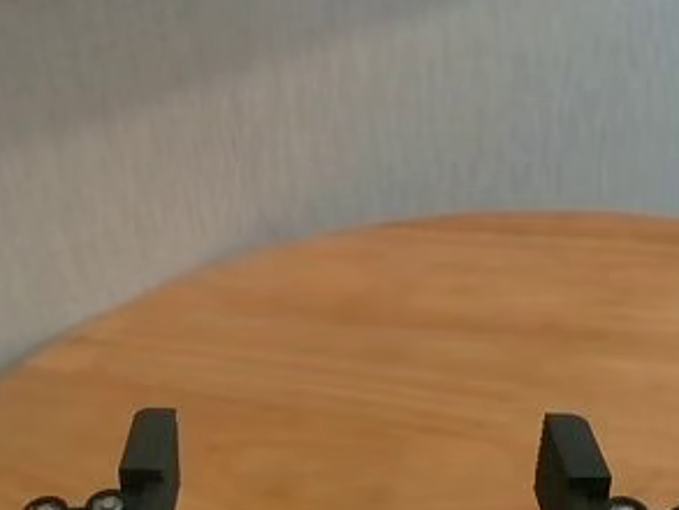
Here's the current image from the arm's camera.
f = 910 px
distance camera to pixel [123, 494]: 15.6 centimeters
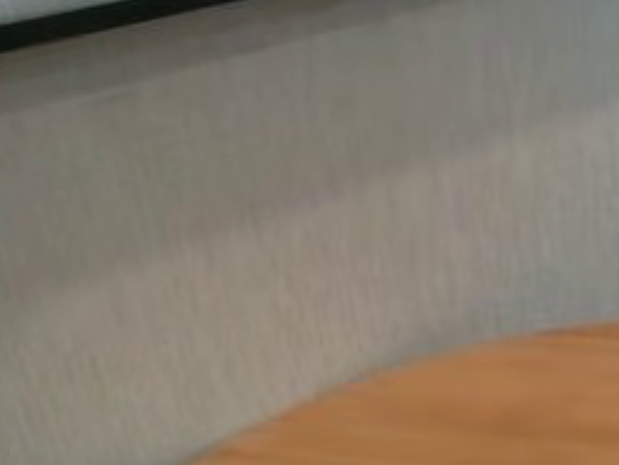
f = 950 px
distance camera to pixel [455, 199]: 61.5 centimeters
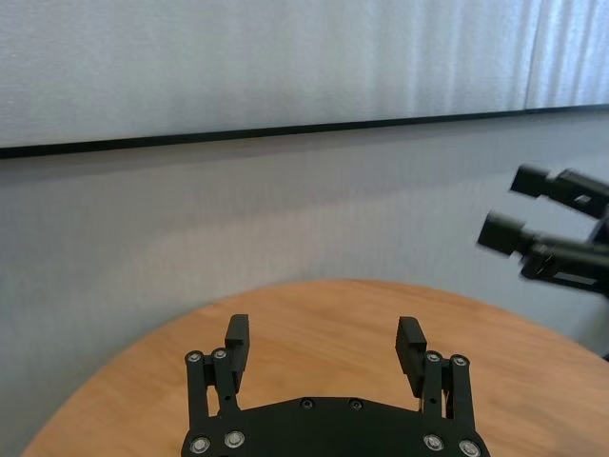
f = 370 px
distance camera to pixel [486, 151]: 77.4 centimeters
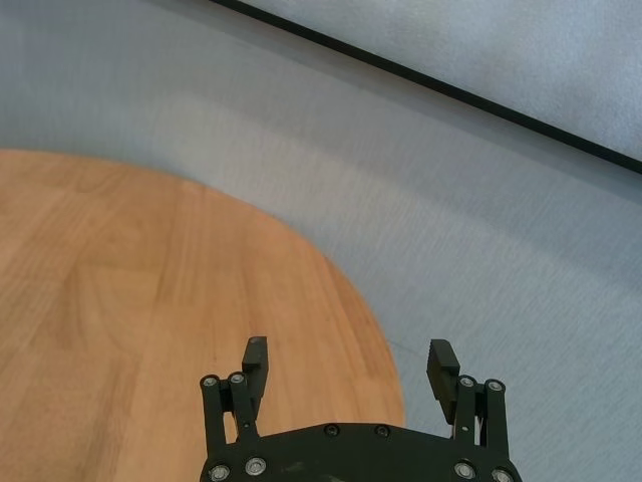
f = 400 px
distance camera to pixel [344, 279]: 49.7 centimeters
